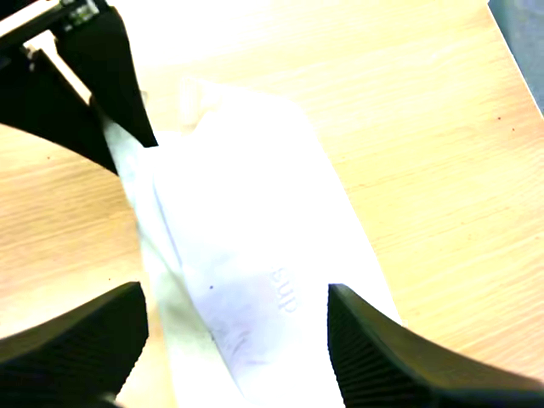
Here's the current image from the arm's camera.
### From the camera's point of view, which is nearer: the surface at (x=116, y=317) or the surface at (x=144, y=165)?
surface at (x=116, y=317)

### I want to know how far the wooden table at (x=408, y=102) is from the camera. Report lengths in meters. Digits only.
0.272

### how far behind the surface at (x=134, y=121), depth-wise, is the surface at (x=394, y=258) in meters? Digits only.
0.110

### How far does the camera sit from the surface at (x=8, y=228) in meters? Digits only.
0.206

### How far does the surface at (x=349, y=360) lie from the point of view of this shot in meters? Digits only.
0.089

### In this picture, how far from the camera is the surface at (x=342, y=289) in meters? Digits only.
0.107

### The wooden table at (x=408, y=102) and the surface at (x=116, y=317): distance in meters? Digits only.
0.265

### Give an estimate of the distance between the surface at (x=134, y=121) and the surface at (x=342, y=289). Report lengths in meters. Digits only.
0.104

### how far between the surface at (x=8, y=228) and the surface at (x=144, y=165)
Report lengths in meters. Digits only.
0.143

